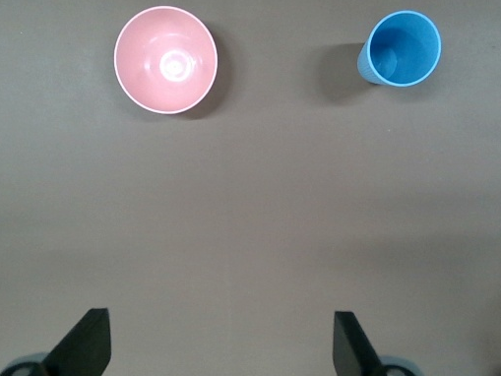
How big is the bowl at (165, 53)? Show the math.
Physical size ≈ 13.6 cm
Edge pixels: (165, 6), (165, 113)
Size in pixels = 113 − 6 = 107 px
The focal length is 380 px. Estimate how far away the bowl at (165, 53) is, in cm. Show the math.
Distance = focal length × physical size / size in pixels = 380 × 13.6 / 107 = 48.3 cm
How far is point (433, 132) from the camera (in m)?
0.543
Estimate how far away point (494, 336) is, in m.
0.586
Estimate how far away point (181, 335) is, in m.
0.608
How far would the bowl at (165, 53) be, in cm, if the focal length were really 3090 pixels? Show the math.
Distance = focal length × physical size / size in pixels = 3090 × 13.6 / 107 = 392.7 cm
